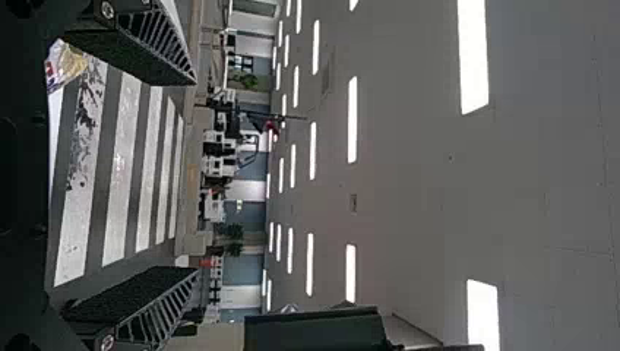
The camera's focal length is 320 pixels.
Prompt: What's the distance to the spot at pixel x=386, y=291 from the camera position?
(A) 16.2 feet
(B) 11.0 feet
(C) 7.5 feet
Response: B

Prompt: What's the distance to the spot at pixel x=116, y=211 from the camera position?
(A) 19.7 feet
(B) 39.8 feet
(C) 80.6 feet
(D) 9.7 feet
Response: D

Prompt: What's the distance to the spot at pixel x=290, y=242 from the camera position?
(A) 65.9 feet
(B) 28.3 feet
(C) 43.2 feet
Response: B

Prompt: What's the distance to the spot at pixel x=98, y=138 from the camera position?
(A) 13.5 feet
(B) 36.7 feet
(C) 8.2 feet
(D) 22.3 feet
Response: C

